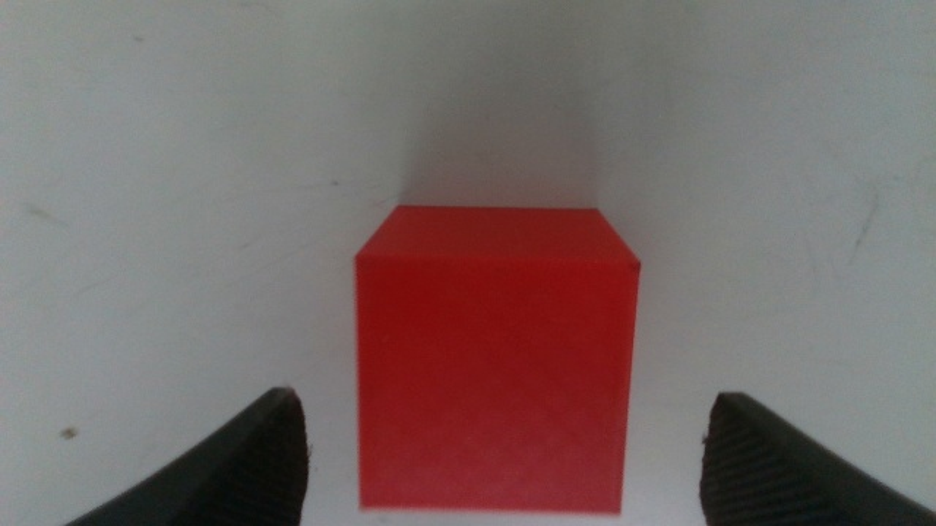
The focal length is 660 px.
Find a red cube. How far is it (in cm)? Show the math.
Pixel: (497, 358)
Edges: (358, 356), (631, 362)
Size in pixels = sqrt((631 - 358)**2 + (362 - 356)**2) = 273 px
Physical size ~ 4.5 cm
Depth = focal length * physical size / size in pixels = 660 * 4.5 / 273 = 10.9 cm
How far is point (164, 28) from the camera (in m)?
0.149
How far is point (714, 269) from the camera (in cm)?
15.5
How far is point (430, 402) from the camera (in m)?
0.111
